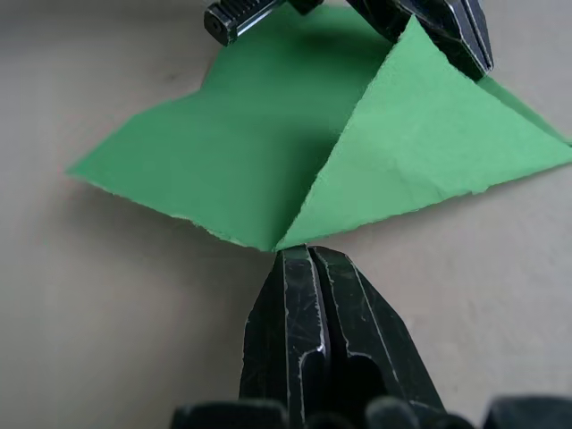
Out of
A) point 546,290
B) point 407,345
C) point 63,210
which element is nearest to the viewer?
point 407,345

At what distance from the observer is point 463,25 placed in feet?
0.405

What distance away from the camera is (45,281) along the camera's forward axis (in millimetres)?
117

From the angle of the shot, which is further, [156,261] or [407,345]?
[156,261]

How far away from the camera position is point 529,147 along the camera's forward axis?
0.382ft

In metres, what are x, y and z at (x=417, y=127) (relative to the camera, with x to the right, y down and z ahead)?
(0.041, -0.026, 0.108)

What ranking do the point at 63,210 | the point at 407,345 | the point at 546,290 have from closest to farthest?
the point at 407,345, the point at 546,290, the point at 63,210

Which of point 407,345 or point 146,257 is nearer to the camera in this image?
point 407,345

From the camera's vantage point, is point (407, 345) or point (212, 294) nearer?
point (407, 345)

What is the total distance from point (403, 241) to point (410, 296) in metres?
0.017

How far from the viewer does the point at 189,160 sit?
4.60 inches

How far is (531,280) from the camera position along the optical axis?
0.103 meters

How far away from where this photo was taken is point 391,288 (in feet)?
0.344

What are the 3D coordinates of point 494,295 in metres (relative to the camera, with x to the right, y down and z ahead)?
(0.061, 0.024, 0.102)

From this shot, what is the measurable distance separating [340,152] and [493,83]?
0.266 feet

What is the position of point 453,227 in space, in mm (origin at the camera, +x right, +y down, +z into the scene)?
(54, 5, 112)

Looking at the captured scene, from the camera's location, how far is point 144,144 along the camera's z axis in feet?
0.410

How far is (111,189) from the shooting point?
11.3 centimetres

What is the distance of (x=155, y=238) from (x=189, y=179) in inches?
0.98

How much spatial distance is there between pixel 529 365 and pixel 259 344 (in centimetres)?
7.7

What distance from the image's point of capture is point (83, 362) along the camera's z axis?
0.339ft

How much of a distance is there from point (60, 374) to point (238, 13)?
0.442ft

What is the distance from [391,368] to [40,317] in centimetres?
11.1
